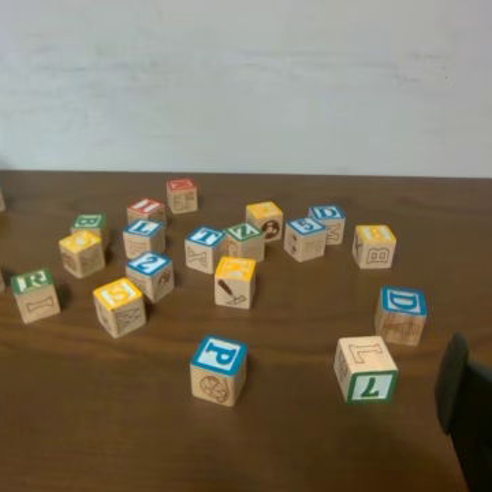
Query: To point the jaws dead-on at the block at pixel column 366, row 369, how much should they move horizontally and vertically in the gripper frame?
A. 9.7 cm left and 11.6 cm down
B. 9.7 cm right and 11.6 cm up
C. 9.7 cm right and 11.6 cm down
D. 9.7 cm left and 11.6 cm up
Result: C
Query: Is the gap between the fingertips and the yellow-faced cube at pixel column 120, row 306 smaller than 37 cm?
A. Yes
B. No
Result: A
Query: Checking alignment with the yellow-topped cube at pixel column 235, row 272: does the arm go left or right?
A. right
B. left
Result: A
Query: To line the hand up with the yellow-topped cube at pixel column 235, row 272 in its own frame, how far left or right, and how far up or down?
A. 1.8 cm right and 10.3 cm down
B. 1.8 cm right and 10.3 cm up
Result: A
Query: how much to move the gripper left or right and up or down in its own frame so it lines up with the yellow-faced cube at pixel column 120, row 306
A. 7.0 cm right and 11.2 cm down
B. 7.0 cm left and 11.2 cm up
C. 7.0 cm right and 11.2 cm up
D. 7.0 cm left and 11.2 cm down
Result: D
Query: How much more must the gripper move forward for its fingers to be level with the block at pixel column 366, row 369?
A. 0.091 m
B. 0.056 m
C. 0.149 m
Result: C
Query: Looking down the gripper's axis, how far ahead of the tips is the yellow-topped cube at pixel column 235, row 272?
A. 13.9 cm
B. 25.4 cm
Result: B
